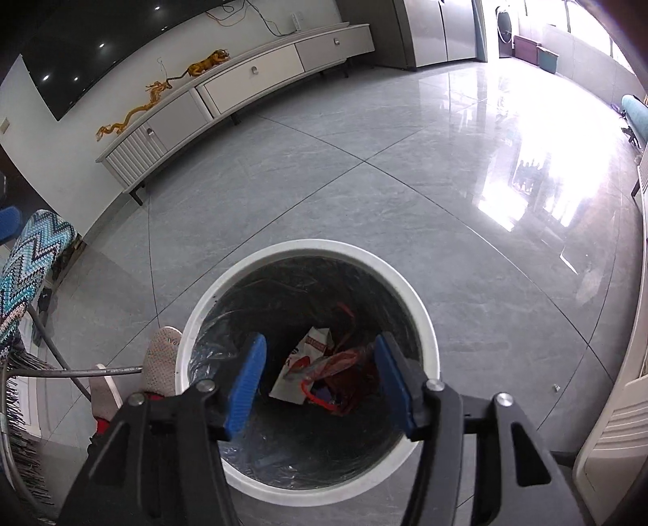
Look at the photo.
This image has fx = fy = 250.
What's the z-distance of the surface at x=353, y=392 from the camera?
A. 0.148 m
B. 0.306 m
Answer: B
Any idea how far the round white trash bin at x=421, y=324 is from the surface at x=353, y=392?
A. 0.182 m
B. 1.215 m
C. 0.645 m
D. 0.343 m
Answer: A
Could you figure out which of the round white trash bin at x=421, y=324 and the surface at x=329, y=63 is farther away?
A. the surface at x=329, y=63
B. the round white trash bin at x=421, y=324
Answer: A
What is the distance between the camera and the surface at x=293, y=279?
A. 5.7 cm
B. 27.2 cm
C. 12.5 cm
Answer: B
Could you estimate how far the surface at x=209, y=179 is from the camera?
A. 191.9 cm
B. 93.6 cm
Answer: B
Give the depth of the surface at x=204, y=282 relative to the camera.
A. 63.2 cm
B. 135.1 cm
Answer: A
